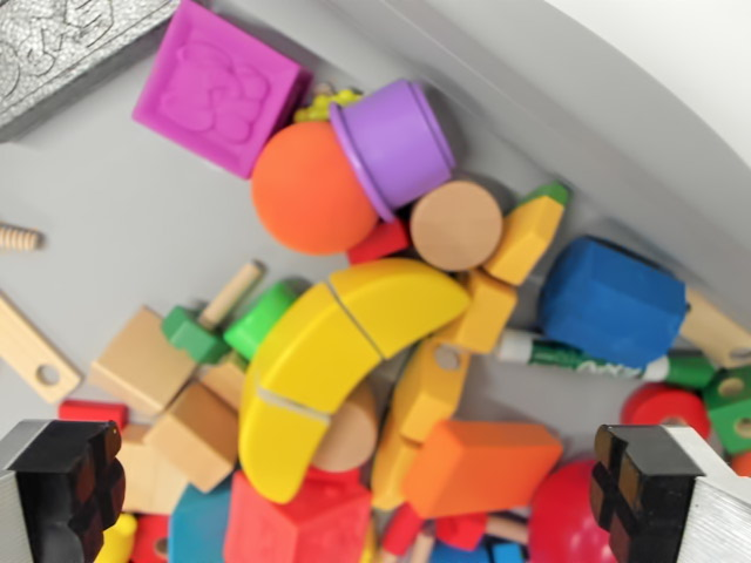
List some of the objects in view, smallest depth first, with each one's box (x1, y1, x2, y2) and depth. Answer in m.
- purple plastic cup: [330, 80, 455, 222], 0.249 m
- orange ball: [251, 122, 378, 255], 0.250 m
- magenta square block: [134, 0, 311, 178], 0.254 m
- yellow toy banana: [239, 258, 469, 503], 0.269 m
- silver embossed metal box: [0, 0, 180, 142], 0.273 m
- blue block: [539, 237, 688, 367], 0.286 m
- red block: [347, 219, 411, 265], 0.291 m
- orange block: [402, 421, 563, 518], 0.296 m
- red block: [224, 472, 371, 563], 0.309 m
- wooden cube: [144, 384, 238, 493], 0.319 m
- blue block: [168, 479, 231, 563], 0.322 m
- wooden cube: [90, 307, 196, 415], 0.325 m
- green marker: [495, 330, 716, 388], 0.332 m
- red block: [435, 513, 488, 551], 0.342 m
- red block: [59, 400, 128, 432], 0.348 m
- wooden cube: [117, 423, 188, 515], 0.350 m
- red block: [381, 503, 426, 556], 0.361 m

